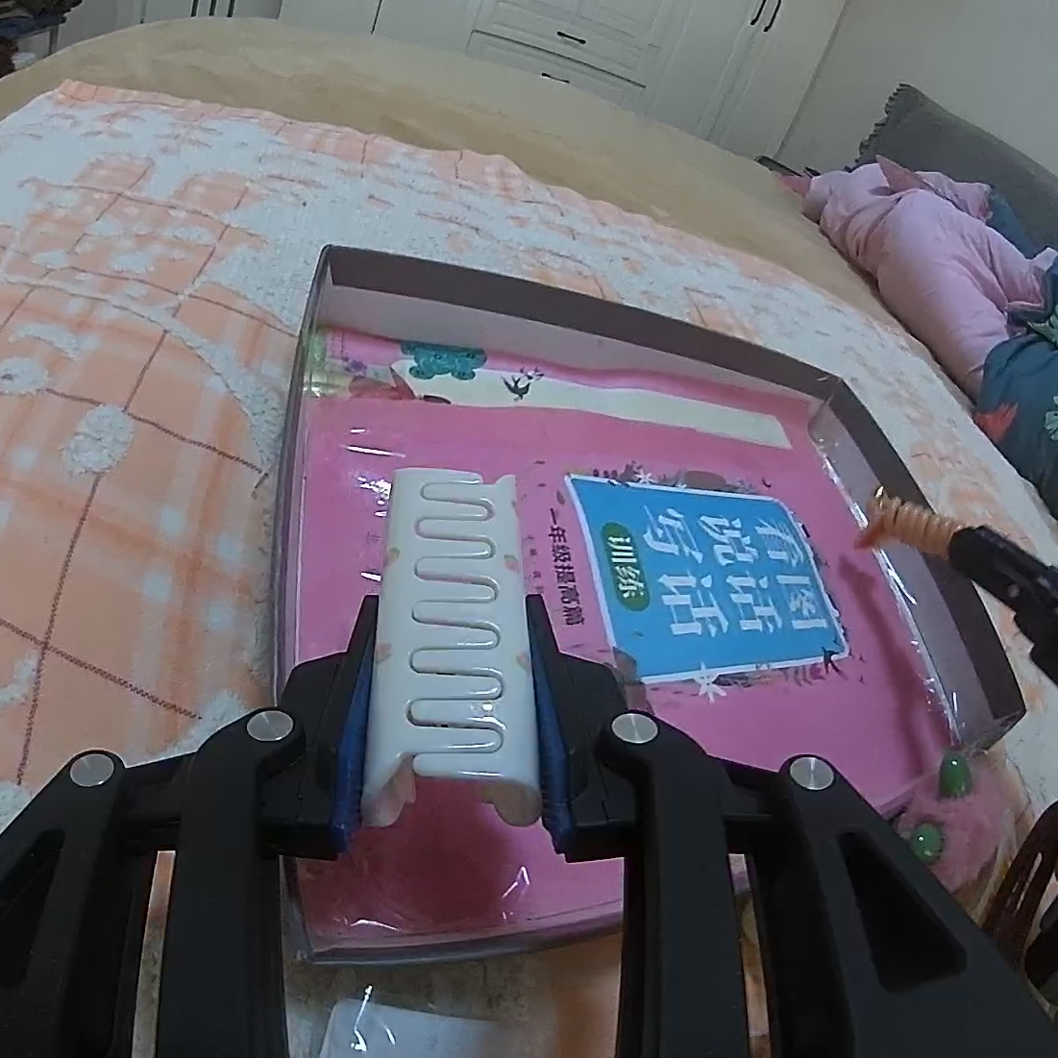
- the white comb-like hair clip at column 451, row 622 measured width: 1 inch
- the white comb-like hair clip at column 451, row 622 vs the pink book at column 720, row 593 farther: The pink book
